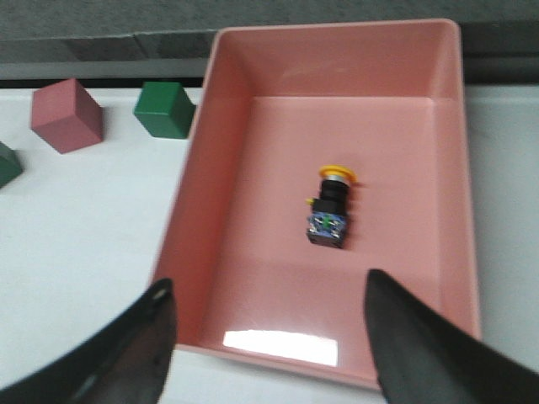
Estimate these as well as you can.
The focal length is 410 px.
<question>In the left-right direction, how far is the pink bin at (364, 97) from the fingers? Use m.</question>
<answer>right by 0.109</answer>
<question>Looking down the gripper's axis, how far ahead of the tips is the pink bin? Use m. Digits only.</question>
<answer>0.401</answer>
<question>For the pink bin, give the up-or-down offset from the gripper's boresight in the wrist image. Use m.</question>
<answer>up by 0.004</answer>
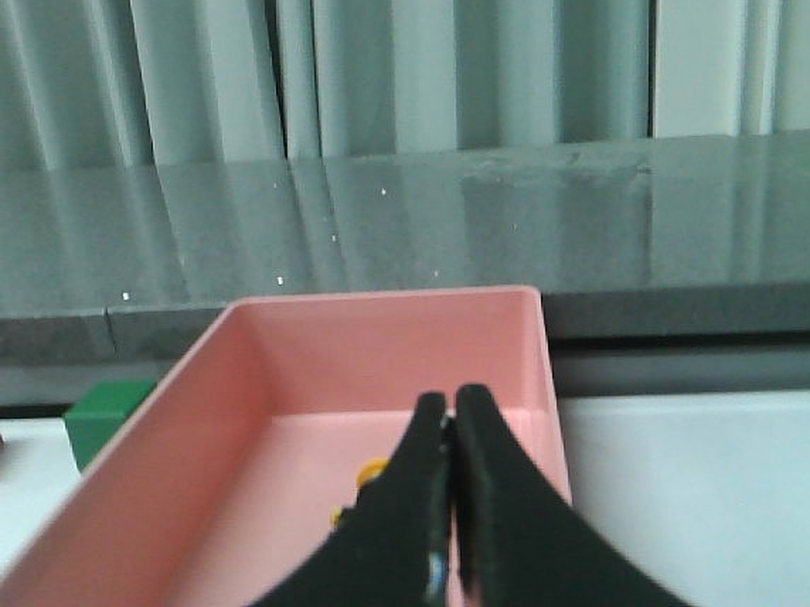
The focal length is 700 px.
<question>In the left-right direction, how far is the pink bin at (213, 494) from the fingers? Use m.</question>
<answer>left by 0.162</answer>
<question>Looking down the gripper's axis, how far ahead of the tips is the pink bin? Use m. Digits only.</question>
<answer>0.284</answer>
<question>For the pink bin, give the up-or-down offset from the gripper's boresight in the wrist image. Use m.</question>
<answer>down by 0.246</answer>
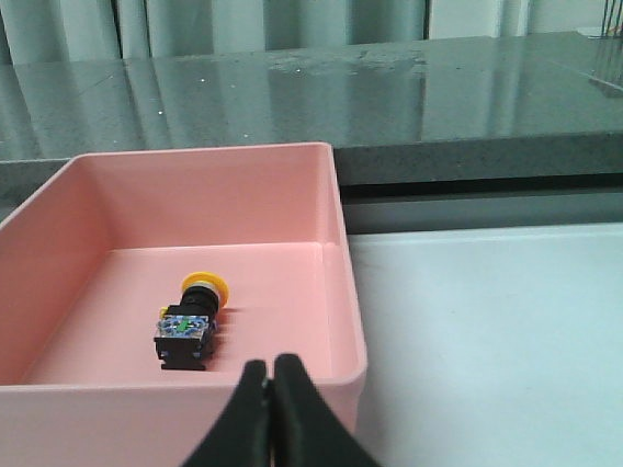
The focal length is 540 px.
<question>In the left-right direction, how far is the pink bin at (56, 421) from the fingers? Use m.</question>
<answer>left by 0.096</answer>
<question>Looking down the gripper's axis, how far ahead of the tips is the pink bin? Use m. Digits only.</question>
<answer>0.098</answer>
<question>For the pink bin, give the up-or-down offset from the gripper's boresight in the wrist image. Use m.</question>
<answer>down by 0.083</answer>
